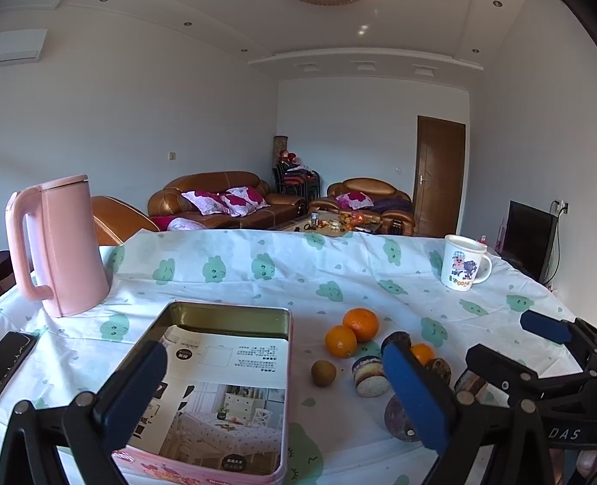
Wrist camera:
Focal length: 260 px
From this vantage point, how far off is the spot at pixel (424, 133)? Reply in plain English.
The distance between the lens and the spot at pixel (424, 133) is 3.86 m.
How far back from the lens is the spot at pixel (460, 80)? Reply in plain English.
In this image, the depth of the spot at pixel (460, 80) is roughly 3.09 m.
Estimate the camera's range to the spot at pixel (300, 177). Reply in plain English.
The spot at pixel (300, 177) sits 4.25 m from the camera.
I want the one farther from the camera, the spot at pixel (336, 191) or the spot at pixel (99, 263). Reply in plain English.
Between the spot at pixel (99, 263) and the spot at pixel (336, 191), the one that lies farther from the camera is the spot at pixel (336, 191).
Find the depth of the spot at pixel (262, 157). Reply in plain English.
From the viewpoint of this photo, the spot at pixel (262, 157) is 4.45 m away.
